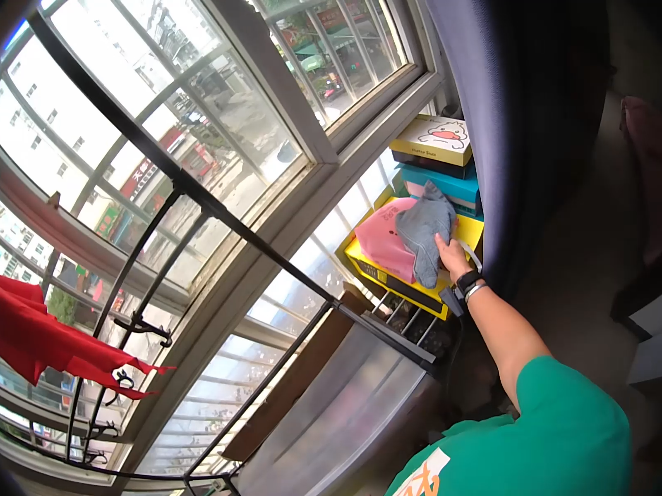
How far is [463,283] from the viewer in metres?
0.427

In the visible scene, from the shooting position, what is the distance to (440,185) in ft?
2.108

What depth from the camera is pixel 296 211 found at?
52.8 cm

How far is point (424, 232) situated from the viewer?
572 mm

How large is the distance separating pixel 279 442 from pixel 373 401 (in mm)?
308

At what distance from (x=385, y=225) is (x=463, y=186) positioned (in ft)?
0.790

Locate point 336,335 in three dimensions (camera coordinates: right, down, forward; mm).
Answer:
(14, 240, 671)

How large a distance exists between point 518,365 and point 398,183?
0.717 m

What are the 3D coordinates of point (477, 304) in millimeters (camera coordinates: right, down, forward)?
(258, 97, 388)

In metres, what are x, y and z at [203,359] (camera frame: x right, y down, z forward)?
(-0.296, 0.253, 0.491)

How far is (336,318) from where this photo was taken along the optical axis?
26.95 inches

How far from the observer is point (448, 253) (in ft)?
1.603

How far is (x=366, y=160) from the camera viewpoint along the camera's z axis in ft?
1.956

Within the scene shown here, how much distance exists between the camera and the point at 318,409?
58.3 cm

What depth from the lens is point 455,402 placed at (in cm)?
70.1

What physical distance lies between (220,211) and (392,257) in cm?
45.2
